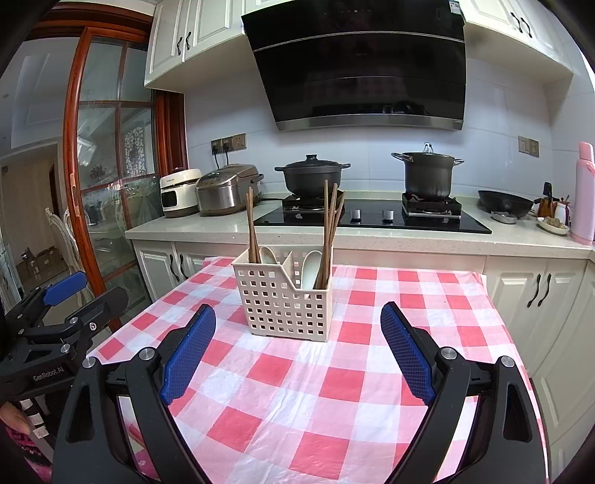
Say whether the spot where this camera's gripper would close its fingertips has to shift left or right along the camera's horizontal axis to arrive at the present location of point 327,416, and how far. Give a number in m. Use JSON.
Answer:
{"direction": "right", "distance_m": 0.035}

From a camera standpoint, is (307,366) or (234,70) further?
(234,70)

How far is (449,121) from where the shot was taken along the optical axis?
2.491 feet

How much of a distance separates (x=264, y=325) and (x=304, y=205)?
22.28 inches

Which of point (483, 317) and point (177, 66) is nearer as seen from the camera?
point (483, 317)

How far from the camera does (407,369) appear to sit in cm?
8.2

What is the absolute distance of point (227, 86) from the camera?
110.6 cm

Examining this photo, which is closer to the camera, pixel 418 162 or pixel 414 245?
pixel 414 245

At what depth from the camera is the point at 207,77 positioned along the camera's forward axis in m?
1.037

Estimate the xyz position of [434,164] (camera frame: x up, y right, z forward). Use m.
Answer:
(0.278, 0.462, 0.647)

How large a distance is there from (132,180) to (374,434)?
1.619m

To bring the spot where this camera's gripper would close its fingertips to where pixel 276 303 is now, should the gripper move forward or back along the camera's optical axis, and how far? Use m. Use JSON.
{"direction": "forward", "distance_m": 0.228}

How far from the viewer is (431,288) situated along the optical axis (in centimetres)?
47.6

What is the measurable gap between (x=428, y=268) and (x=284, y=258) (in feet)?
1.360

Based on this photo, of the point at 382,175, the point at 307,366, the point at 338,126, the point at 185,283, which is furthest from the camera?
the point at 382,175

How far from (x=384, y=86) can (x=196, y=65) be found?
3.124 feet

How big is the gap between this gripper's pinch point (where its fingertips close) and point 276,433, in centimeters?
20.9

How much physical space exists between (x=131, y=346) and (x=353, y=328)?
0.450m

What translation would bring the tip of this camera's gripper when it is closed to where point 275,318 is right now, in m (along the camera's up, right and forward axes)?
(-0.082, -0.040, 0.237)

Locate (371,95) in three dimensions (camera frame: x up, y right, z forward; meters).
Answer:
(0.645, 0.310, 0.792)

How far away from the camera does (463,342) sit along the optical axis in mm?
298

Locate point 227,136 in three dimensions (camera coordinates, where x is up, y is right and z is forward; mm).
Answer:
(663, -431, 1231)

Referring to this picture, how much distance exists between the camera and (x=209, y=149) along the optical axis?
4.259ft

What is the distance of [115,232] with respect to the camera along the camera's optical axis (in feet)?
3.515

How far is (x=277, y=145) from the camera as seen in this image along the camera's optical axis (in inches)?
45.80

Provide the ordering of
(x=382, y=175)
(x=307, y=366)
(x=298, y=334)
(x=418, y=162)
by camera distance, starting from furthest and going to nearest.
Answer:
(x=382, y=175) > (x=418, y=162) > (x=298, y=334) > (x=307, y=366)

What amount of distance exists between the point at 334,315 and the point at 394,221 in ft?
1.320
